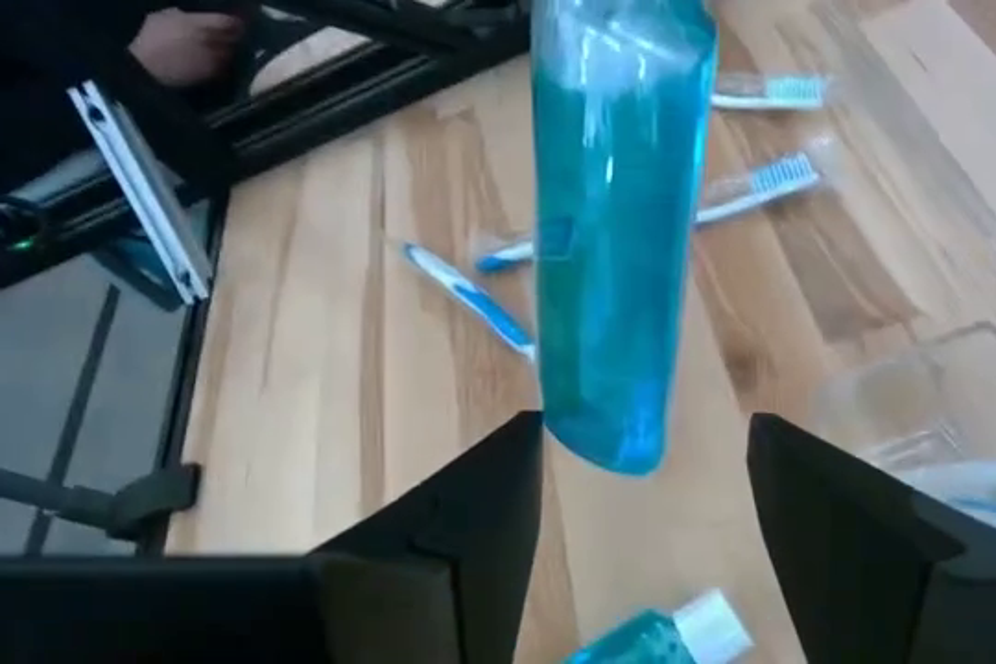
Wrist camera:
Query: Which way, left or right in the camera's view, would the mouthwash bottle at pixel x=624, y=52 move if kicked on the side turned away from the blue-white toothbrush at pixel x=465, y=292?
Result: left
Query: Would taping a card over the right half of the image leave the white cap at pixel x=714, y=637 mostly uncovered?
Result: no
Query: Which side edge of the image does the mouthwash bottle at pixel x=624, y=52 fail to be nearer to than the blue-white toothbrush at pixel x=465, y=292, right or left?
Result: left
Query: If this were one lens of a stereo pair, which would show the larger disparity between left and right images: the blue-white toothbrush at pixel x=465, y=292 or the white cap at pixel x=714, y=637?
Result: the white cap
Query: Advising a photographer using on-camera flash on two matching objects: which risks being overexposed, the blue-white toothbrush at pixel x=465, y=292 or the white cap at pixel x=714, y=637?
Result: the white cap
